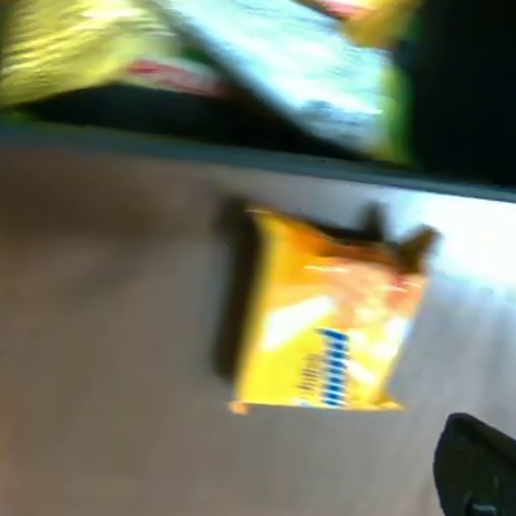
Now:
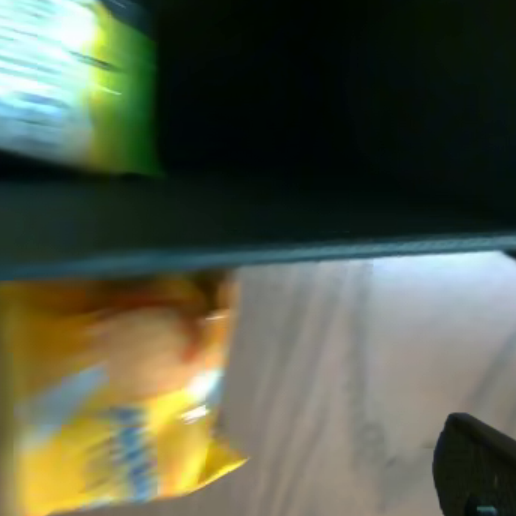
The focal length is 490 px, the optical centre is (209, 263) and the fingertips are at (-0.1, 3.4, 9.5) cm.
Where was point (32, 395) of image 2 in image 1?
[279, 308]
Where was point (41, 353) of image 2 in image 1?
[293, 277]
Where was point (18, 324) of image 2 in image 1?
[283, 254]
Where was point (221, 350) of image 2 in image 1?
[414, 305]
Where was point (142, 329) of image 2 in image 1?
[363, 275]
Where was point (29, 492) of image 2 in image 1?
[256, 381]
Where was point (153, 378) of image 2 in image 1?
[363, 314]
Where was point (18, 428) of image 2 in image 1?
[264, 330]
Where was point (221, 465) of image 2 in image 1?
[386, 400]
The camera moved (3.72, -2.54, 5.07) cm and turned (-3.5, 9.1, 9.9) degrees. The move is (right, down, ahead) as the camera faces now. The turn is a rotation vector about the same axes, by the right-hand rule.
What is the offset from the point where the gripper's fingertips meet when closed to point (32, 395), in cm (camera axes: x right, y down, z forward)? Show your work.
In image 1: (279, 308)
Lens distortion: small
With the camera's turn undone = (279, 308) rotated by (3.5, -9.1, -9.9) degrees = (205, 272)
Shift in x = 205 - 32 = 173 px
Pixels from centre = 205 - 209 = -4 px
Depth = (focal length × move right - pixels from centre × move ahead) / shift = (490 × 3.72 - (-4) × 5.07) / 173 = (1822.8 - (-20.28)) / 173 = 1843.08 / 173 = 10.7 cm
Right of the camera = (x - centre x) × depth / focal length = (32 - 209) × 10.7 / 490 = -3.9 cm
Down from the camera = (y - centre y) × depth / focal length = (395 - 263) × 10.7 / 490 = 2.9 cm
Offset = (right, down, depth) - fingertips = (-3.9, 2.9, 10.7) - (-0.1, 3.4, 9.5) = (-3.8, -0.5, 1.2) cm
Between the fingers? maybe
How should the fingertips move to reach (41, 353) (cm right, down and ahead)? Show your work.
In image 1: (293, 277)
Lens distortion: small
With the camera's turn undone = (293, 277) rotated by (3.5, -9.1, -9.9) degrees = (213, 239)
Shift in x = 213 - 41 = 172 px
Pixels from centre = 213 - 209 = 4 px
Depth = (focal length × move right - pixels from centre × move ahead) / shift = (490 × 3.72 - 4 × 5.07) / 172 = (1822.8 - 20.28) / 172 = 1802.52 / 172 = 10.5 cm
Right of the camera = (x - centre x) × depth / focal length = (41 - 209) × 10.5 / 490 = -3.6 cm
Down from the camera = (y - centre y) × depth / focal length = (353 - 263) × 10.5 / 490 = 1.9 cm
Offset = (right, down, depth) - fingertips = (-3.6, 1.9, 10.5) - (-0.1, 3.4, 9.5) = (-3.5, -1.5, 1.0) cm
Between the fingers? maybe
